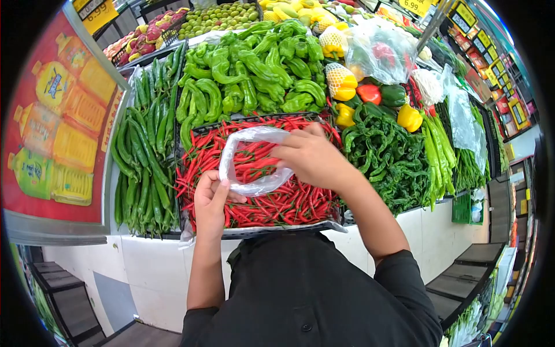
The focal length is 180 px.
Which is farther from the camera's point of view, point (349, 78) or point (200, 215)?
point (349, 78)

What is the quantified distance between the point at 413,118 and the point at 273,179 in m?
0.56

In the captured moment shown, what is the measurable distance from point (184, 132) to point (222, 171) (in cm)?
26.3

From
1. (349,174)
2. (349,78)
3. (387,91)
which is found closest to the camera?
(349,174)

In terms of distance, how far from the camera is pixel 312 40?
44.5cm

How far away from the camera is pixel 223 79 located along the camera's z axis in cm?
43.1

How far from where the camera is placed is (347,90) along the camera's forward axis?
18.72 inches

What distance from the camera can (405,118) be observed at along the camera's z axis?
1.585 ft

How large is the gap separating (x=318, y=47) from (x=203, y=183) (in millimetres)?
518

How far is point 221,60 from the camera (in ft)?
1.46

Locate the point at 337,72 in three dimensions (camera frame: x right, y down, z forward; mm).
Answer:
(191, -326, 453)

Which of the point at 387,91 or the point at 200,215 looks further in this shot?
the point at 387,91

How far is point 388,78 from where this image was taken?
1.487 feet

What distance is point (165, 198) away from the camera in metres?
0.46

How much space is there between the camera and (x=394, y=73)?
1.556ft

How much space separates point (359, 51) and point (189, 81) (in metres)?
0.59

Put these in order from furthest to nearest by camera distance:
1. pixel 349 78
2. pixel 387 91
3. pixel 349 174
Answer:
pixel 387 91 > pixel 349 78 > pixel 349 174

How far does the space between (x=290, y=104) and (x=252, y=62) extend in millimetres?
172

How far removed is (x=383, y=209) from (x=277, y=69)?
0.46 meters

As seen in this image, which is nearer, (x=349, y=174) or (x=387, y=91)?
(x=349, y=174)

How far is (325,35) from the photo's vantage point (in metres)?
0.46

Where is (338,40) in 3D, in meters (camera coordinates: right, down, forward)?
(0.220, -0.479, 0.449)

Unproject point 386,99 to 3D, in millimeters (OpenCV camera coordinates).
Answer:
(421, -299, 527)
